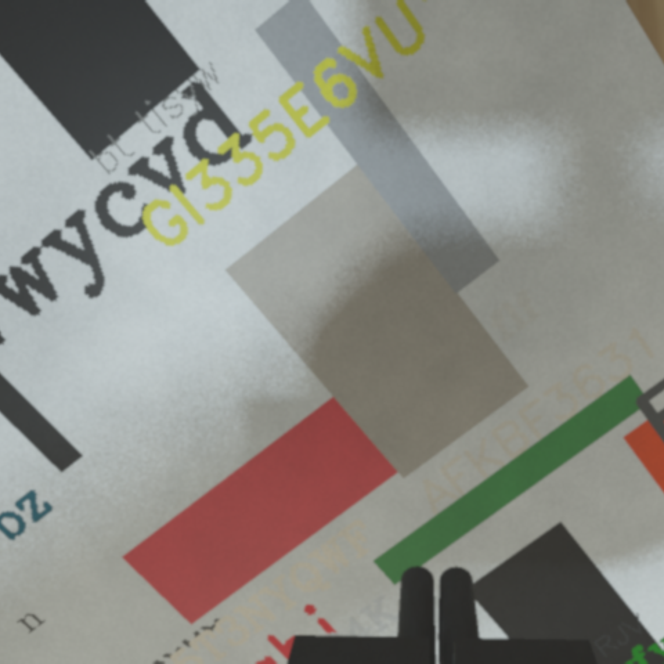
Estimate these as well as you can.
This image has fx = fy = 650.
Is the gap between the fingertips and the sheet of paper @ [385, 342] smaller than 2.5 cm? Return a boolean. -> false
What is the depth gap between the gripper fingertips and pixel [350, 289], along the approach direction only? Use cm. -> About 4.2 cm.
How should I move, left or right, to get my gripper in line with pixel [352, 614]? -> That's left.
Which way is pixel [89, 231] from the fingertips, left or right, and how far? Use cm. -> Looks like 6.6 cm left.
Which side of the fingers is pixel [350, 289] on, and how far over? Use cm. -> 1.7 cm left, more or less.
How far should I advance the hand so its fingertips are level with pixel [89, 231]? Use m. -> 0.038 m ahead.
